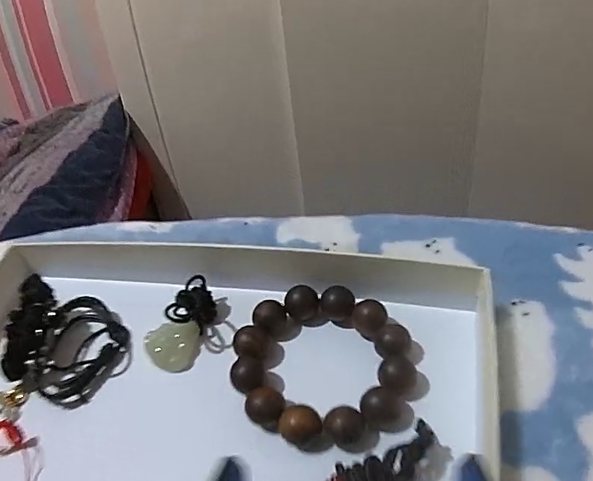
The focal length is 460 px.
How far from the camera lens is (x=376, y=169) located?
3.448ft

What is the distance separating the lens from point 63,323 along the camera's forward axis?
0.253m

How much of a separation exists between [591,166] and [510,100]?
10.30 inches

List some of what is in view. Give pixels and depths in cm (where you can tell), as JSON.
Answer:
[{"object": "dark knotted cord", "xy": [392, 473]}, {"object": "pale green jade pendant", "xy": [169, 345], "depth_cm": 24.1}, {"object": "cream wardrobe", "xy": [385, 39], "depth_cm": 85.7}, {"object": "wooden bead bracelet", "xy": [329, 368]}]

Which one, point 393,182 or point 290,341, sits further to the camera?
point 393,182

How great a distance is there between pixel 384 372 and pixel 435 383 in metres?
0.031

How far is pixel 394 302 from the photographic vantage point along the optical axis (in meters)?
0.254

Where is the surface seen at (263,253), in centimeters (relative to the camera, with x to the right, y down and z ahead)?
(-1.8, 0.7, 25.6)

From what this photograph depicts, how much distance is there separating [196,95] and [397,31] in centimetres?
44.5

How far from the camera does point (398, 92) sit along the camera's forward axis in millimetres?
925

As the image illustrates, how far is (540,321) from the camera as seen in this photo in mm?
232

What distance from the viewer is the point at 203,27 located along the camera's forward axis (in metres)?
0.881

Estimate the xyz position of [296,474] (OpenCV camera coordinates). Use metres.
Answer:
(-0.001, 0.103, 0.186)

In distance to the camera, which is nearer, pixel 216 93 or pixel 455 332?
pixel 455 332

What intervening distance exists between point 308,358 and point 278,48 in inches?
31.85

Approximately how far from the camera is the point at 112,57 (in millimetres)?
936

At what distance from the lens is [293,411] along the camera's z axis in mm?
193

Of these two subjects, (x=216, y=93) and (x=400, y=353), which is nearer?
(x=400, y=353)
